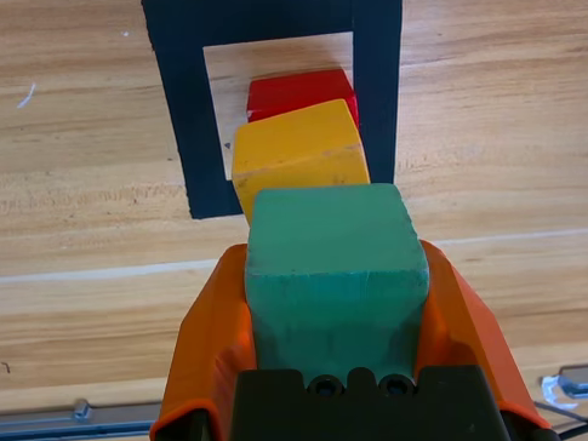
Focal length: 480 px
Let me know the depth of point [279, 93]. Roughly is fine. roughly 19 cm
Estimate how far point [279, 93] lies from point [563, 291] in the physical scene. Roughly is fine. roughly 21 cm
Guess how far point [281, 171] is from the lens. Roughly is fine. roughly 14 cm
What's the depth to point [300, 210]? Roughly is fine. roughly 13 cm
